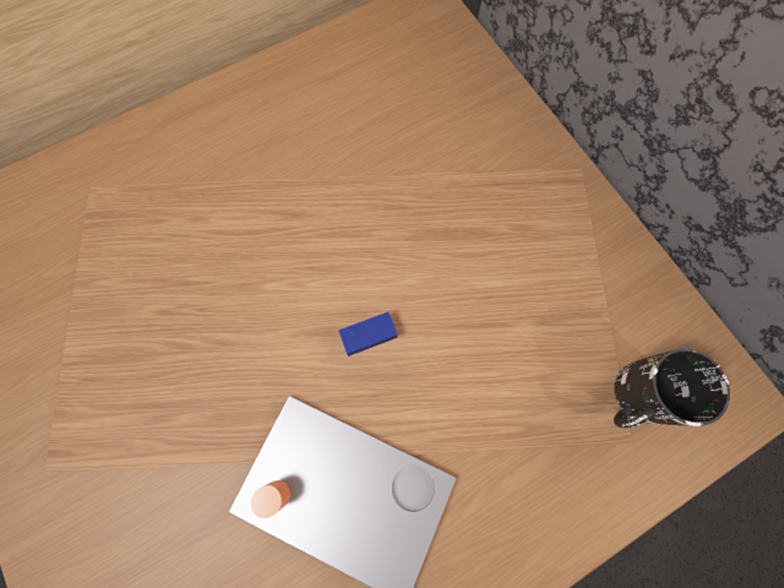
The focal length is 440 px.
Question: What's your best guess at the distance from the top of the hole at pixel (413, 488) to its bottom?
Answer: roughly 0.7 centimetres

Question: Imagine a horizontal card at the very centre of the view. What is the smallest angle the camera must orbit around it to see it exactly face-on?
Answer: roughly 16°

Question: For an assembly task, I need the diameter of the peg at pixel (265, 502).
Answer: roughly 3.1 centimetres

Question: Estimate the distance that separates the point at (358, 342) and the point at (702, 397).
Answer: roughly 38.0 centimetres

